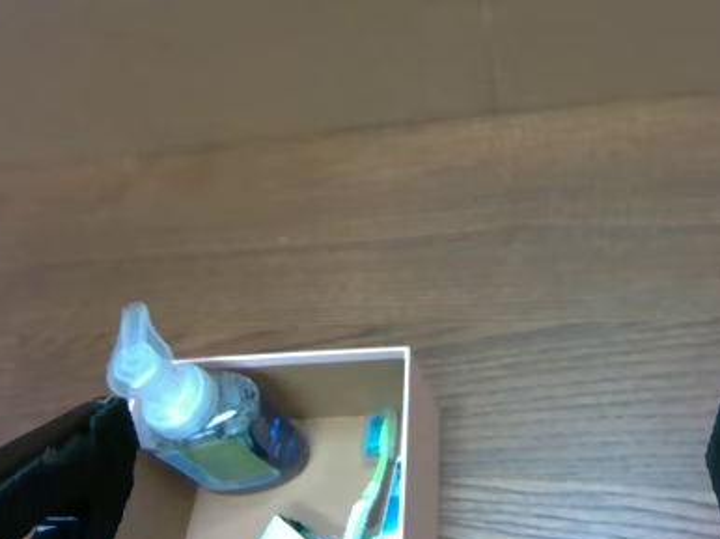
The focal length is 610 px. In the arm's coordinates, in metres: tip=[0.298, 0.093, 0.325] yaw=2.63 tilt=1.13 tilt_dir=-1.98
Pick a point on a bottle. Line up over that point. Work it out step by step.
Bottle: at (217, 431)
Going straight down, the gripper lands: below the picture
Error right in the picture ≈ -0.173 m
Error up in the picture ≈ 0.096 m
Picture right, in the arm's axes = (cos(yaw), sin(yaw)) = (cos(2.63), sin(2.63)) = (-0.872, 0.490)
Picture up, in the arm's axes = (-sin(yaw), cos(yaw)) = (-0.490, -0.872)
Move = error right × picture right + error up × picture up = -0.173 × (-0.872, 0.490) + 0.096 × (-0.490, -0.872) = (0.104, -0.168) m
Goal = tip + move = (0.298, 0.093) + (0.104, -0.168) = (0.402, -0.075) m
Distance to move = √(0.104² + (-0.168)²) = 0.198 m
Lined up before the move (within 0.02 m)? 0.198 ≥ 0.02, so no
